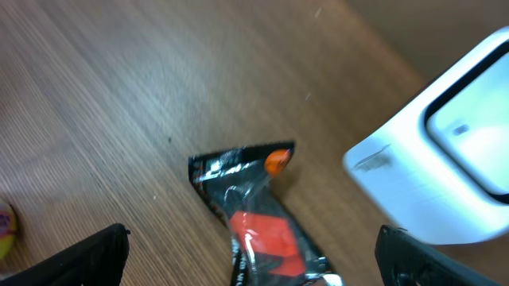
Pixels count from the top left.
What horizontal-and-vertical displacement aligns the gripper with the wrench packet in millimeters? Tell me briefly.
The move is 19 millimetres right and 71 millimetres down.
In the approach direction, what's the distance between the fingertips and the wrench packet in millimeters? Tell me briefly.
Roughly 51 millimetres.
